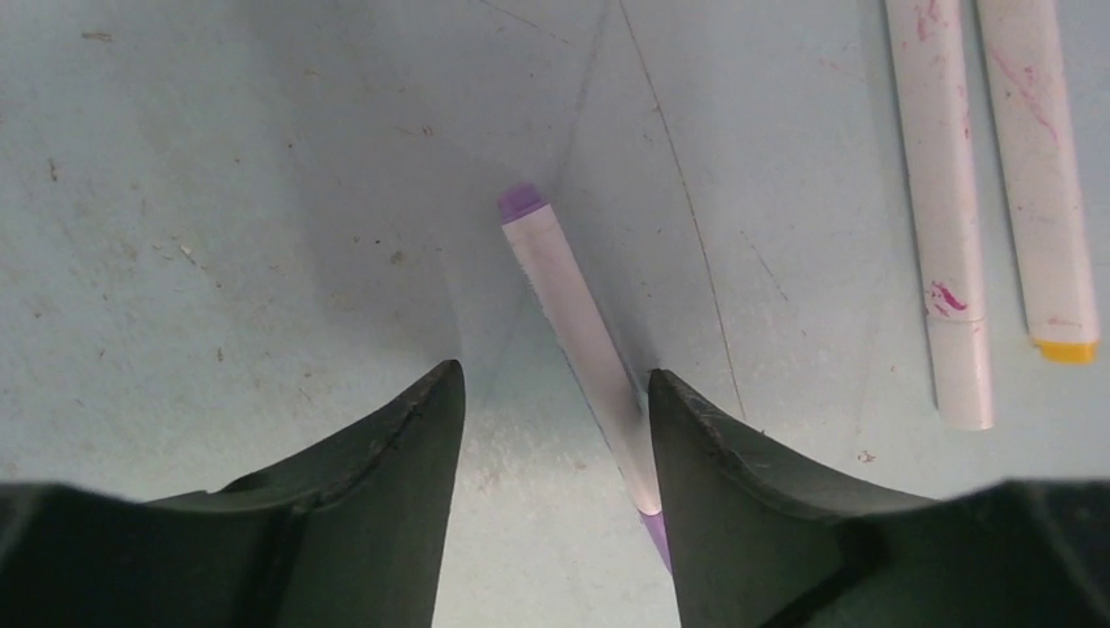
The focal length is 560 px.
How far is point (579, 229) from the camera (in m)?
0.143
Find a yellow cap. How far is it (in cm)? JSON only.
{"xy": [1070, 353], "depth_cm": 13.5}
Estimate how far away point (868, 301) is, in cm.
14.3
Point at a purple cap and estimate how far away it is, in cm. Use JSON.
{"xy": [521, 199], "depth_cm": 14.1}
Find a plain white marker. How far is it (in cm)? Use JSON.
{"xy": [927, 33], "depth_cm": 11.8}
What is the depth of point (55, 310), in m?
0.158
